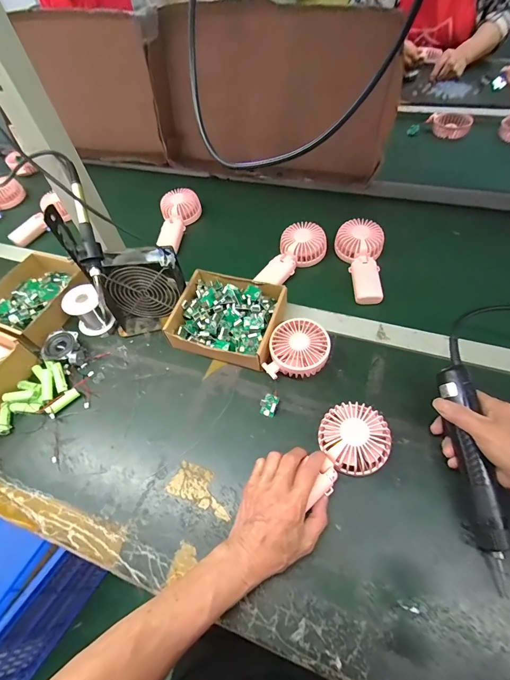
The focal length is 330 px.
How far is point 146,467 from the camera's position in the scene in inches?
17.73

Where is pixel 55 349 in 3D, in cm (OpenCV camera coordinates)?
(-33.0, 1.5, 54.9)

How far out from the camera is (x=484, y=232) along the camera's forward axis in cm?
72.7

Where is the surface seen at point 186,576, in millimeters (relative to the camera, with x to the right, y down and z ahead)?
(-67, 233, 326)

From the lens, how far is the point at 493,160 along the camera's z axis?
0.801 m

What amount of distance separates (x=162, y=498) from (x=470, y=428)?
1.259ft

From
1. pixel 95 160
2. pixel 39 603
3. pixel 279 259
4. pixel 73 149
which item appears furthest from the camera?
pixel 95 160

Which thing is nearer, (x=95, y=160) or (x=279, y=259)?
(x=279, y=259)

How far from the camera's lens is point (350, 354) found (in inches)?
19.98

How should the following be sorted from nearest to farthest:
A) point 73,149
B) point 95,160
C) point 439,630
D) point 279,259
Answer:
point 439,630 → point 73,149 → point 279,259 → point 95,160

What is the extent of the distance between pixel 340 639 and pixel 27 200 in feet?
3.553

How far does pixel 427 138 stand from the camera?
85.2cm

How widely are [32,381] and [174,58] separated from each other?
719 millimetres

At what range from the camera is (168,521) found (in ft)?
1.355

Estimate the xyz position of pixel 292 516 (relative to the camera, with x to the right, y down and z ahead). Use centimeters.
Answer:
(4.0, 18.8, 35.3)

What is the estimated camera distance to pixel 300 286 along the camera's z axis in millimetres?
779

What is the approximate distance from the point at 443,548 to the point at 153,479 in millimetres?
357

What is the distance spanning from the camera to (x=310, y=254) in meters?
0.621

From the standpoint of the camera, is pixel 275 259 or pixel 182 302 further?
pixel 275 259

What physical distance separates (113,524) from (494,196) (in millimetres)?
846

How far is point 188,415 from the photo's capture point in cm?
48.5

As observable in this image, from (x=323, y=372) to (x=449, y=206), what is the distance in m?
0.509

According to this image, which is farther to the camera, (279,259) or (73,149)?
(279,259)
